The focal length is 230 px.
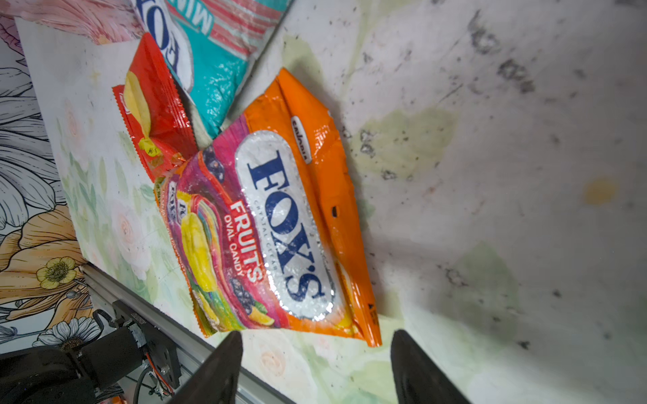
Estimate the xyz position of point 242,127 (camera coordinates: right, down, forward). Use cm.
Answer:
(-4.0, -4.1, 11.9)

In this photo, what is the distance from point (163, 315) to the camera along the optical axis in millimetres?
306

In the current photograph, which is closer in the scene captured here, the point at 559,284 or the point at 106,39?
the point at 559,284

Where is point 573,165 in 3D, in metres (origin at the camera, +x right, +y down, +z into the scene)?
(0.082, -0.014, 0.072)

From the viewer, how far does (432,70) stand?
3.39 inches

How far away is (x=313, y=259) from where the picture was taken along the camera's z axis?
0.111 m

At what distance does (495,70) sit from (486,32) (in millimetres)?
12

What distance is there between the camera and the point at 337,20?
3.93 inches

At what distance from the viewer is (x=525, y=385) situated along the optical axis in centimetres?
9.3

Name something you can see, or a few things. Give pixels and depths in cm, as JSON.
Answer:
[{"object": "small red packet", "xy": [153, 115], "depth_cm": 16.1}]

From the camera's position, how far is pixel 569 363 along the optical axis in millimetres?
84

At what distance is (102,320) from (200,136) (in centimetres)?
41.3

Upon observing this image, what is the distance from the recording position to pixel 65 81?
30.7 centimetres

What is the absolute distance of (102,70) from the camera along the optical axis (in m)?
0.240

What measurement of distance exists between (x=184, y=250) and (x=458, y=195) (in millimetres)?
167

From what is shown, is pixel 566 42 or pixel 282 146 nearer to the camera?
pixel 566 42

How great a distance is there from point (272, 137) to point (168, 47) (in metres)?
0.083

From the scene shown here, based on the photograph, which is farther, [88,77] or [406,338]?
[88,77]
